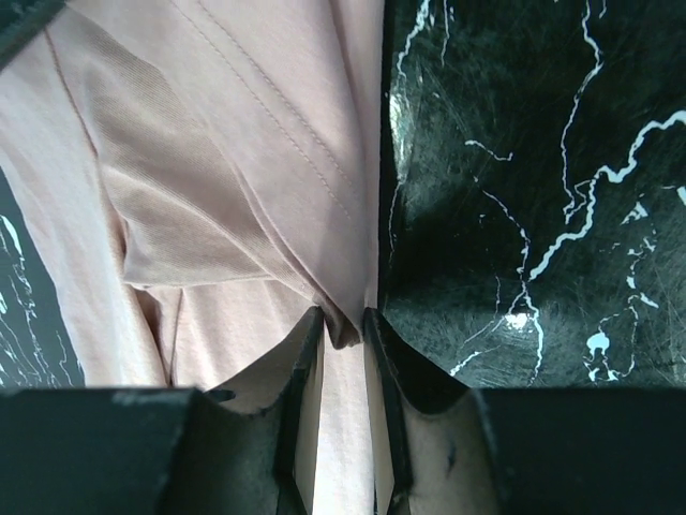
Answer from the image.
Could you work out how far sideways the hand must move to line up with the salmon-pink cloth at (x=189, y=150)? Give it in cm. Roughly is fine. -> Approximately 5 centimetres to the left.
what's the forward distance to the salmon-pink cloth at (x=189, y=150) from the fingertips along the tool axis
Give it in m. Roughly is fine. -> 0.04 metres in the pointing direction.
